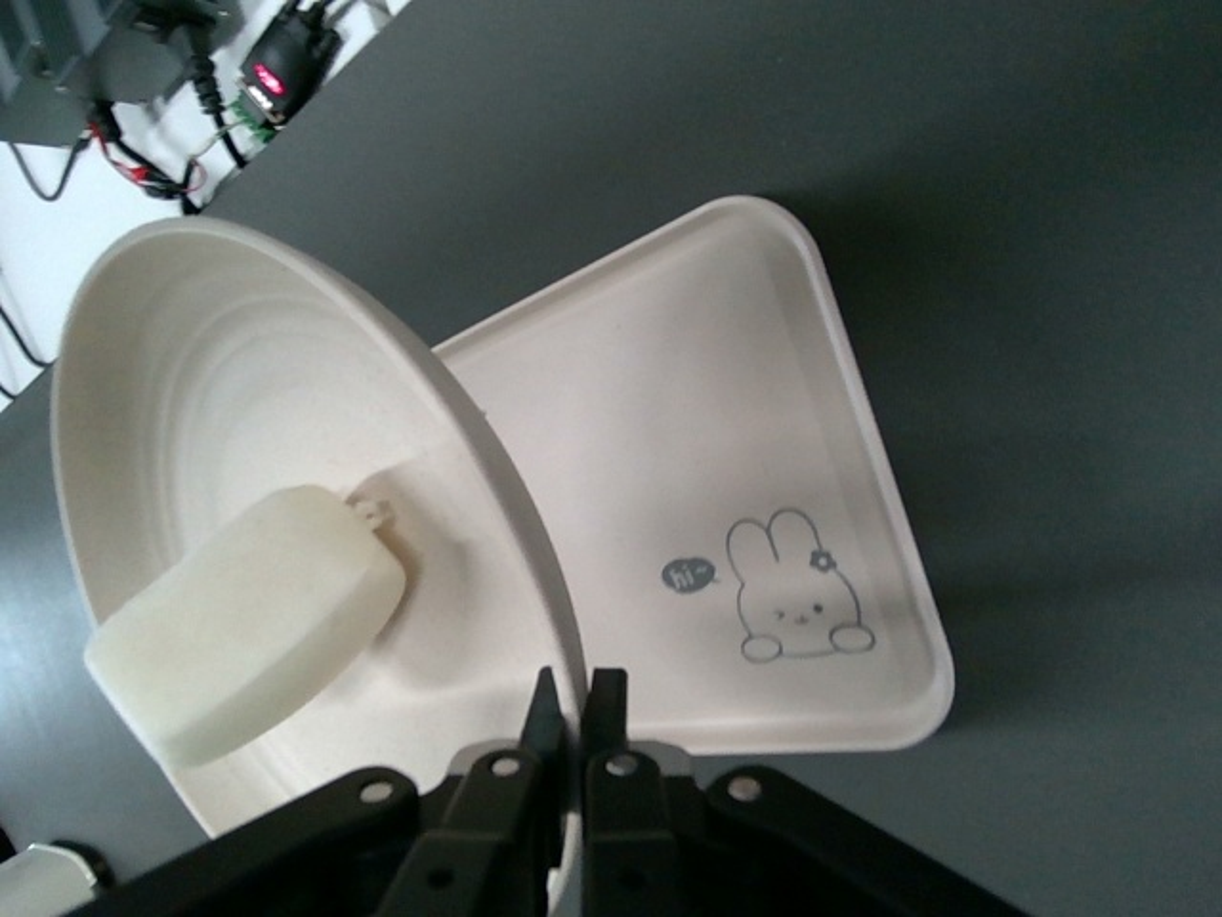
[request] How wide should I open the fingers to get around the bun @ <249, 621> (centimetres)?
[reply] 5.0 cm
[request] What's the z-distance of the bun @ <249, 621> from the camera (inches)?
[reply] 7.1 in
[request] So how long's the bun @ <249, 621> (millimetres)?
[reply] 75 mm
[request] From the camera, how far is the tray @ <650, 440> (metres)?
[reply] 0.319 m
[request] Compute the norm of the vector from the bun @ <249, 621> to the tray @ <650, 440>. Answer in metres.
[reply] 0.180 m
